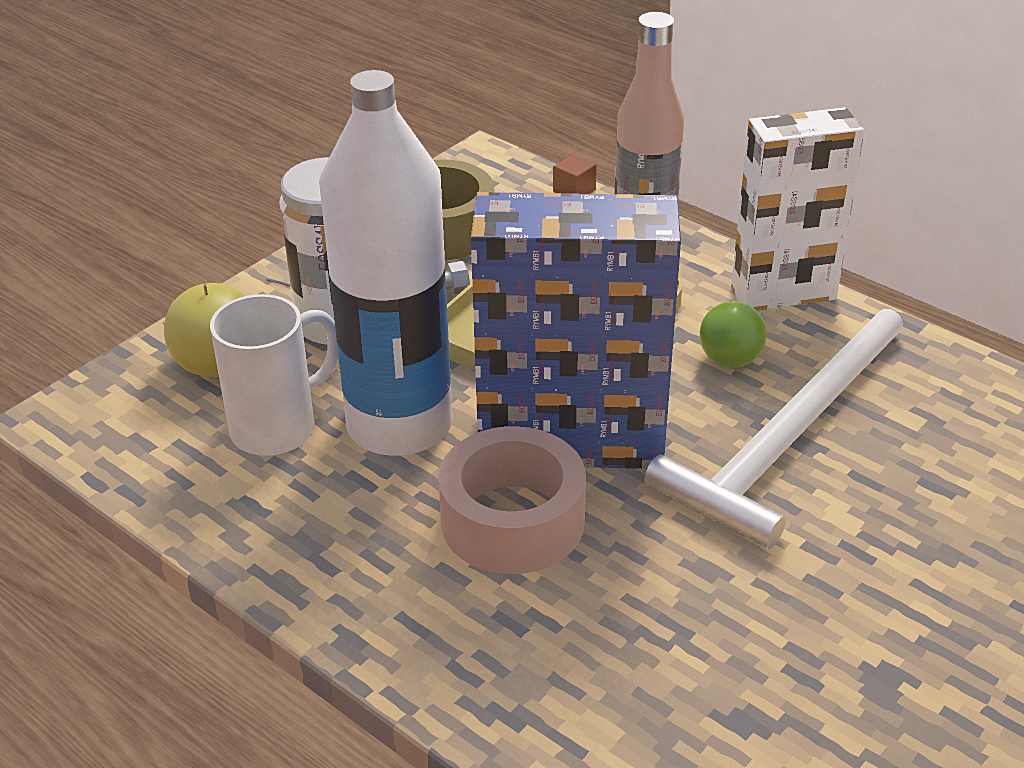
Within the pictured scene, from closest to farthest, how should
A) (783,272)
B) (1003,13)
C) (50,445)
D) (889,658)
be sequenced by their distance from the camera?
(889,658)
(50,445)
(783,272)
(1003,13)

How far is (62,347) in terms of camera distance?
2.785 m

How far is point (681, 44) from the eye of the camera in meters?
2.937

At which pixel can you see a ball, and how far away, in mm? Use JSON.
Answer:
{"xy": [732, 334], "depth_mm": 1210}

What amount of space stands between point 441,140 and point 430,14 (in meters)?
0.661

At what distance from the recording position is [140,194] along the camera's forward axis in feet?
10.505

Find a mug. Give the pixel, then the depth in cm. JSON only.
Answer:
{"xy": [268, 371], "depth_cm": 111.5}

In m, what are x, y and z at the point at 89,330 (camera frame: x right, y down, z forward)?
(-0.822, -0.104, 2.825)

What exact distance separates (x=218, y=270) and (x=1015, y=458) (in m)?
2.098

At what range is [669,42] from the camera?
1250 millimetres

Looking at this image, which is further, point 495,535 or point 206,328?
point 206,328

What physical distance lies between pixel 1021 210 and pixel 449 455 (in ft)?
6.025

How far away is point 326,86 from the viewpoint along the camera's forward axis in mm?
3573

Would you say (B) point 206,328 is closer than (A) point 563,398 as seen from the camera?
No

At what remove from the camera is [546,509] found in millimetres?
1050

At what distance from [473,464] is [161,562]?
24.5 centimetres

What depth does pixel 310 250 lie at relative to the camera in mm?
1207

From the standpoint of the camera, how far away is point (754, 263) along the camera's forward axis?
127.4cm

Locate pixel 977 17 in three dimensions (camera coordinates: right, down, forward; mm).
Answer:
(796, -627, 2483)
